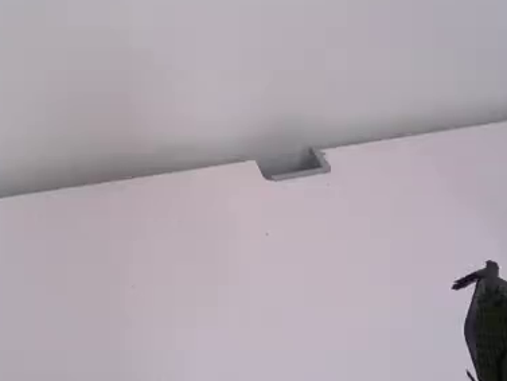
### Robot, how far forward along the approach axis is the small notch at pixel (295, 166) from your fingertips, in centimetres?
37.9 cm

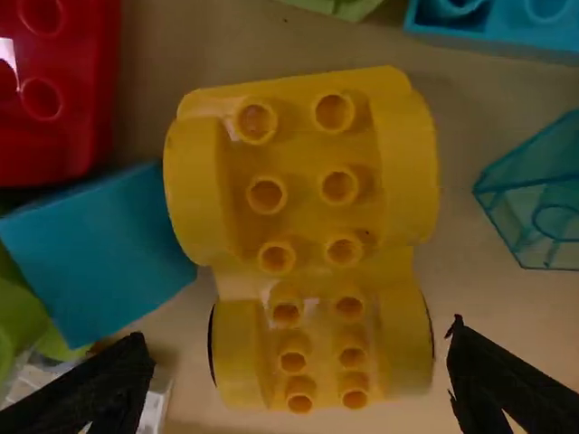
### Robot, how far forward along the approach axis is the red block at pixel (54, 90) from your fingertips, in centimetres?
1.0 cm

